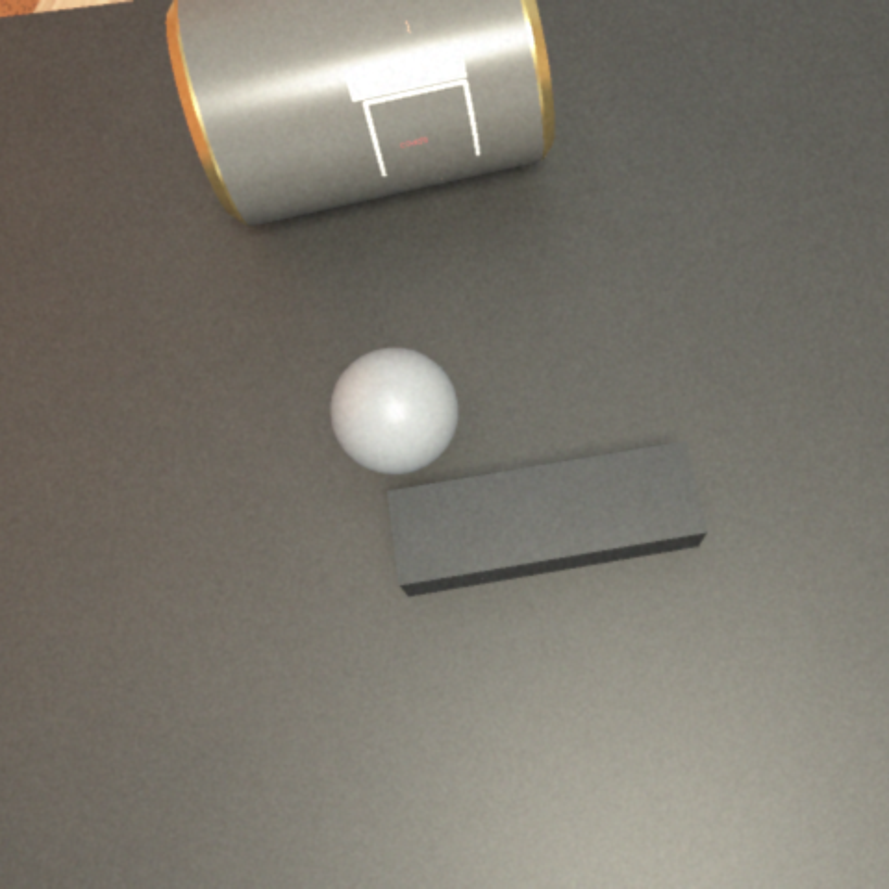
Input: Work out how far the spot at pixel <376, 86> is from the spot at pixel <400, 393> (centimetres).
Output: 9cm.
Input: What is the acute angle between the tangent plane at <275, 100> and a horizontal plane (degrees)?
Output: 38°.
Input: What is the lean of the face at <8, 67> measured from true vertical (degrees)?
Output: 90°.
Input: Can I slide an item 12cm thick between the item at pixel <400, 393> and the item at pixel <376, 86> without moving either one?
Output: No.
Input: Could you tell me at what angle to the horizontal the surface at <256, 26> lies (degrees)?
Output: 4°.
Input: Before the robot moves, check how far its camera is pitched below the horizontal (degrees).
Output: 71°.
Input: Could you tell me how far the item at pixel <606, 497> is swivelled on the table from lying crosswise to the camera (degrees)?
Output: 8°.
